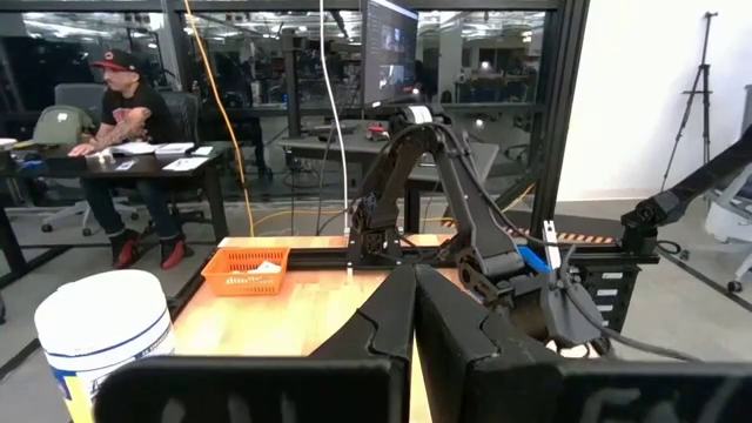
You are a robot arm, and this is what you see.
Query: For a two-finger grasp, how wide is the orange basket near (230, 281)? No need to be exact. Answer in a sentence.
Result: I'd put it at 16 cm.
Query: What depth would a depth sensor at the camera report for the orange basket near (230, 281)? No need to be exact. Tell me briefly.
Result: Roughly 73 cm.
